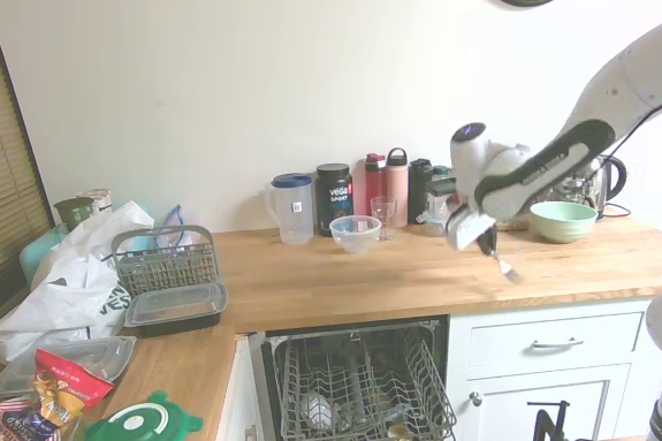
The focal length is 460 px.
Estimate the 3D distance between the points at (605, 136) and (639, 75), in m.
0.090
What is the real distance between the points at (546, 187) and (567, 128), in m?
0.103
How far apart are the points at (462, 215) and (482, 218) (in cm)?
6.1
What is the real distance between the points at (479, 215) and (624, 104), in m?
0.396
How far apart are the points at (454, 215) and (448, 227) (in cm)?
2.8
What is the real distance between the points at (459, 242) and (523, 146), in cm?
24.7
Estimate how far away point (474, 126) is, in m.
0.901
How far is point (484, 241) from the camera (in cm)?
107.8
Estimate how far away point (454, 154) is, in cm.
91.4
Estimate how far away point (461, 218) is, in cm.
99.1
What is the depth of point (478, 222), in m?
1.019
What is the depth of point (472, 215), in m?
0.996
